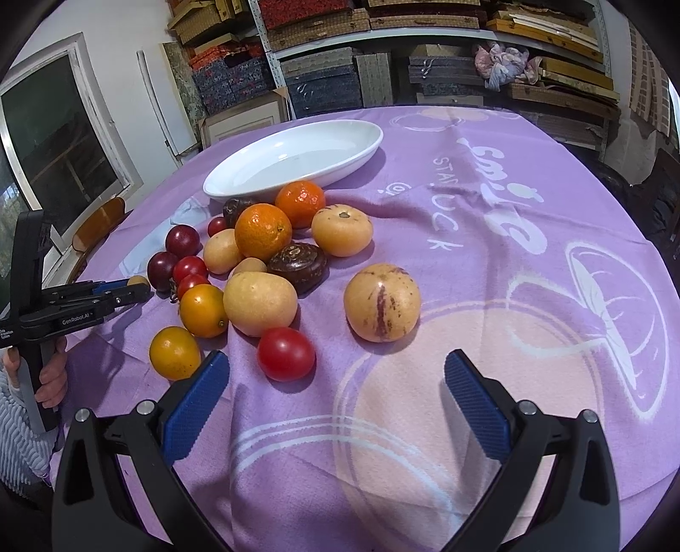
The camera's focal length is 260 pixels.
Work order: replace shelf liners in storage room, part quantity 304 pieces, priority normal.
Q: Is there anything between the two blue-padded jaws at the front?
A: No, they're holding nothing
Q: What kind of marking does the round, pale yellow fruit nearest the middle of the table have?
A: Dark purplish streaks
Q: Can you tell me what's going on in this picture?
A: Assorted fruits and vegetables sit beside a white oval dish on a cloth-covered table, with gripper jaws in the foreground and another hand-held gripper at the left.
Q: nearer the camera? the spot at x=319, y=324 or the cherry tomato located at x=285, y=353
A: cherry tomato located at x=285, y=353
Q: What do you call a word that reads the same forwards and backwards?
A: A word that reads the same in both directions is called a palindrome.
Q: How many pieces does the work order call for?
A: The work order calls for 304 pieces.
